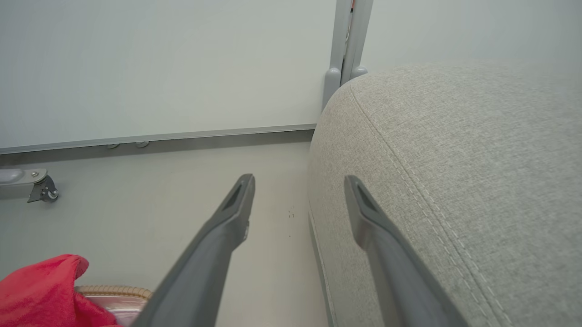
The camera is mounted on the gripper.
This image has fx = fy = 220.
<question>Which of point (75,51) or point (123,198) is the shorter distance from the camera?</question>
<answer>Point (75,51).</answer>
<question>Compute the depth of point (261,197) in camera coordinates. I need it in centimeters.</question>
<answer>55.1 cm.</answer>
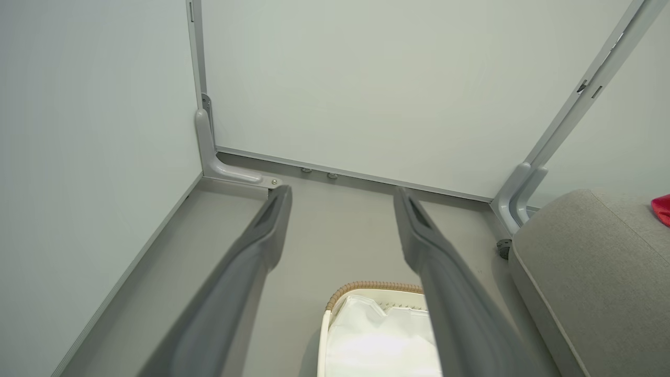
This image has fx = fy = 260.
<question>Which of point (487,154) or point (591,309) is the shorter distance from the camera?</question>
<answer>Point (591,309).</answer>
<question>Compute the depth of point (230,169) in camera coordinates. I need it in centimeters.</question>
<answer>67.8 cm.</answer>
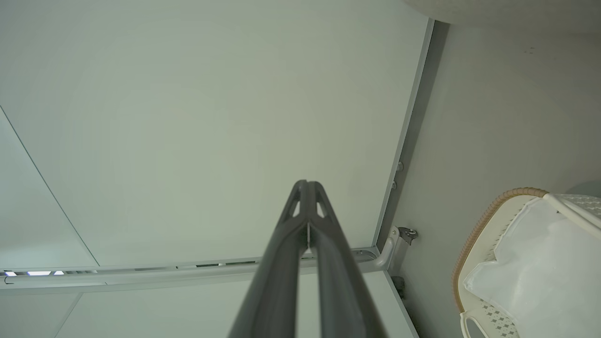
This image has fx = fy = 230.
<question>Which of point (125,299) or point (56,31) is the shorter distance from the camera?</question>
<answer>Point (56,31).</answer>
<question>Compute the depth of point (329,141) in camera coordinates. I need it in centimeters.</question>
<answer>74.0 cm.</answer>
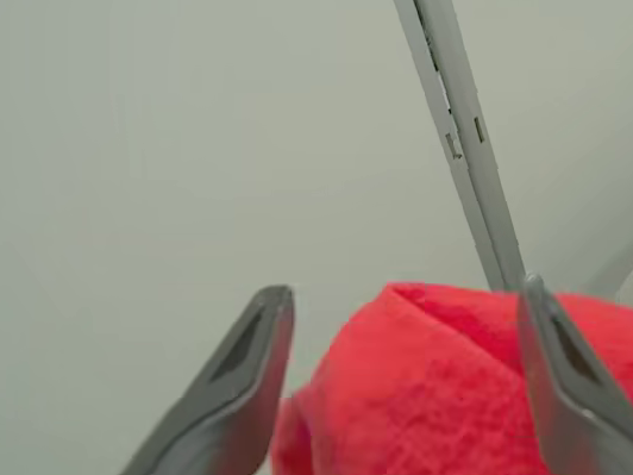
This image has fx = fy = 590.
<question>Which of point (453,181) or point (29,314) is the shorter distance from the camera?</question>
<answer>Point (29,314).</answer>
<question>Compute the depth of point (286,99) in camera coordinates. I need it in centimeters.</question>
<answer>62.5 cm.</answer>
